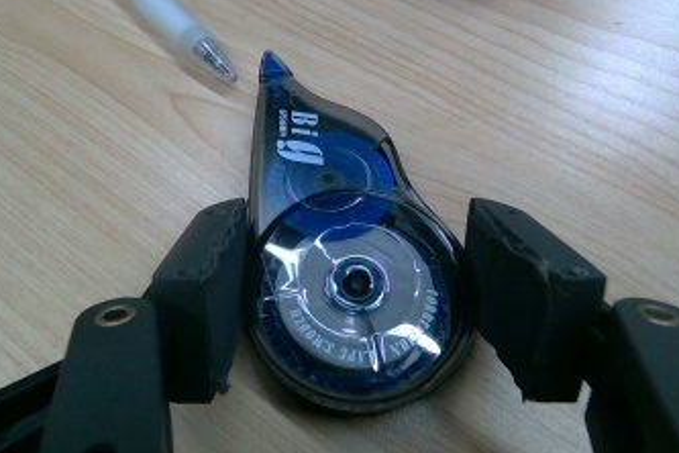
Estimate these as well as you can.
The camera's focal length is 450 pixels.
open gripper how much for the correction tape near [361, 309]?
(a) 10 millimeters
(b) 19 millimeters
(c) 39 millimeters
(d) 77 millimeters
(c) 39 millimeters
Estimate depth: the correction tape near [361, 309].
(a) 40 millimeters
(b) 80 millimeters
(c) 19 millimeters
(b) 80 millimeters
